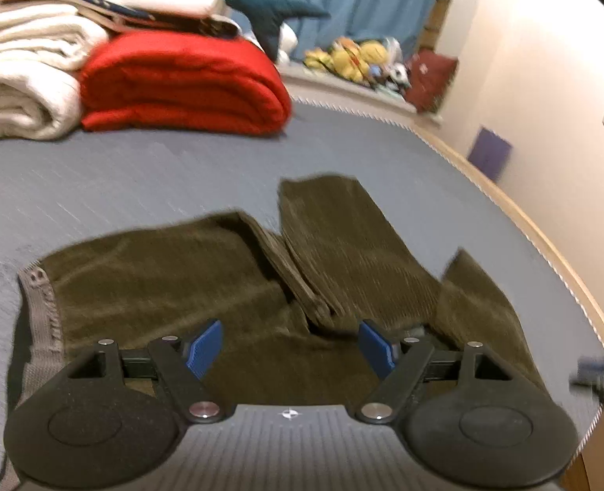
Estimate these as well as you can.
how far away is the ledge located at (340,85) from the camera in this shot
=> 48.6 inches.
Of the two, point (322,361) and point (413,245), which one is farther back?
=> Point (413,245) is deeper.
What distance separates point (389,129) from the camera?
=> Point (389,129) sits about 52.1 inches away.
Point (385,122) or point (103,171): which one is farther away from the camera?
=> Farther: point (385,122)
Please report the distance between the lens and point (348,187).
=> Around 22.5 inches.
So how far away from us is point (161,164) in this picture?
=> I'd estimate 21.8 inches.
